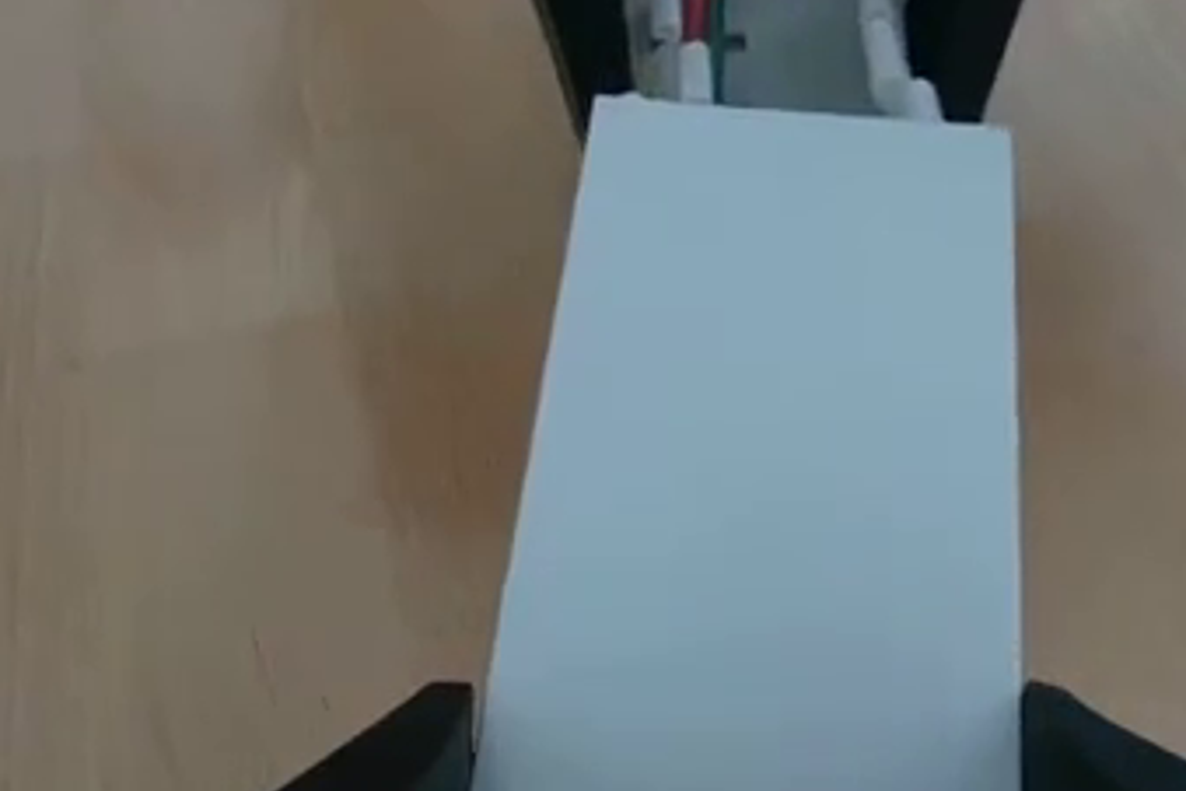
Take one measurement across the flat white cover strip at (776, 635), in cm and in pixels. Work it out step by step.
Physical size ≈ 4.8 cm
Edges: (498, 635), (1019, 635)
Size in the image = 1019 - 498 = 521 px
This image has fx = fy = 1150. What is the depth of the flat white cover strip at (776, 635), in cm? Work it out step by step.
Distance from the camera = focal length · physical size / size in the image = 1150 · 4.8 / 521 = 10.6 cm
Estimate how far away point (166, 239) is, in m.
0.209
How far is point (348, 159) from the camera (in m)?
0.219
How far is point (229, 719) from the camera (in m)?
0.156
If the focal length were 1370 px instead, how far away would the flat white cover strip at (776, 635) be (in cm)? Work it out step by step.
Distance from the camera = focal length · physical size / size in the image = 1370 · 4.8 / 521 = 12.6 cm
